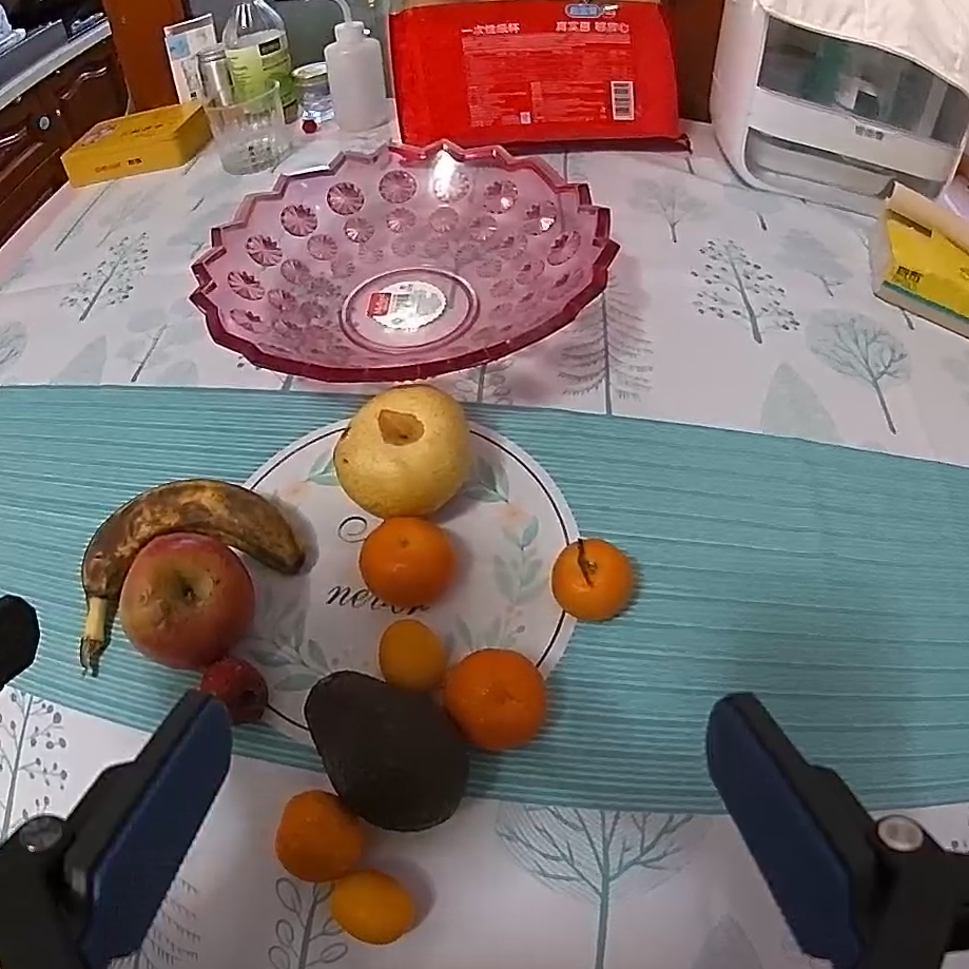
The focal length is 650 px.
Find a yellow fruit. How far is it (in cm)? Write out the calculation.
Position in the image: (404, 451)
Edge pixels: (334, 455), (471, 447)
Span in pixels = sqrt((471 - 334)^2 + (455 - 447)^2) = 137 px
Real span ≈ 6.8 cm
Depth = focal length * real span / span in pixels = 650 * 6.8 / 137 = 32.3 cm
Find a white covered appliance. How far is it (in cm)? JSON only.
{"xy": [855, 65], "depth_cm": 39.6}
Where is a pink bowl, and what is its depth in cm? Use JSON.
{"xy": [399, 260], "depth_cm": 46.7}
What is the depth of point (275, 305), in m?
0.412
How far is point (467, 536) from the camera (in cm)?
34.5
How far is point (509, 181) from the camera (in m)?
0.445
